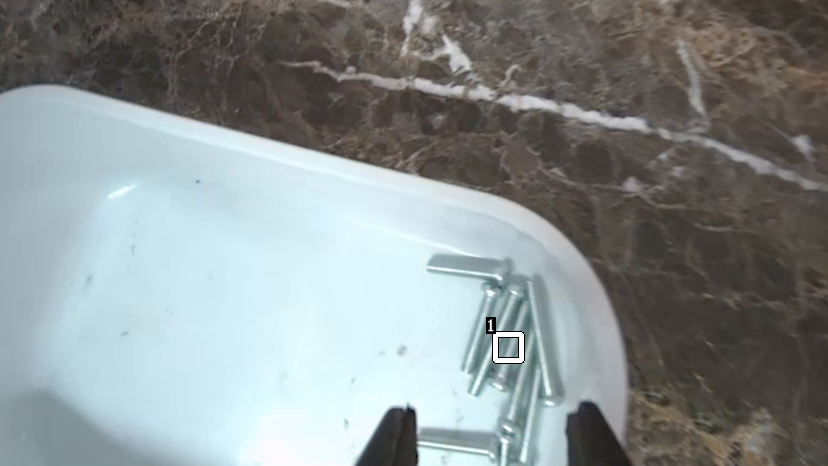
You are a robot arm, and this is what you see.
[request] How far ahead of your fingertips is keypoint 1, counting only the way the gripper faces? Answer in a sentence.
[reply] Along the tool axis, keypoint 1 sits beyond the tool tip by 3.1 inches.
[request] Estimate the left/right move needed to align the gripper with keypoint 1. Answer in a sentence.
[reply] Laterally, keypoint 1 lies away from the gripper tips by 0.3 inches to the right.
